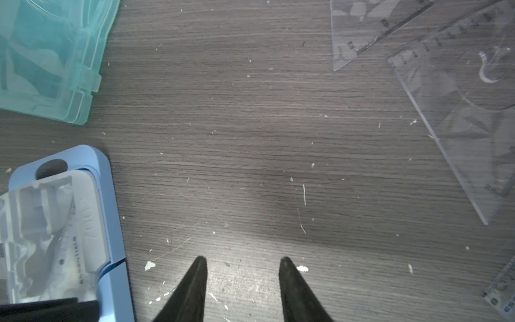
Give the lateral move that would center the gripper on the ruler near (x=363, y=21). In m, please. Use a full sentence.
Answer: The sideways correction needed to align the end effector with the ruler near (x=363, y=21) is 0.100 m to the right.
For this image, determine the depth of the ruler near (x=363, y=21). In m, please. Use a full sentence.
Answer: Along the camera's viewing axis, the ruler near (x=363, y=21) is 0.159 m out.
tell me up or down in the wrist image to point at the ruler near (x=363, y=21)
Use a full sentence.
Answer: From the wrist cam's viewpoint, getting the tool on the ruler near (x=363, y=21) means going up.
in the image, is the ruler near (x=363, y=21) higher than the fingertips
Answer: Yes.
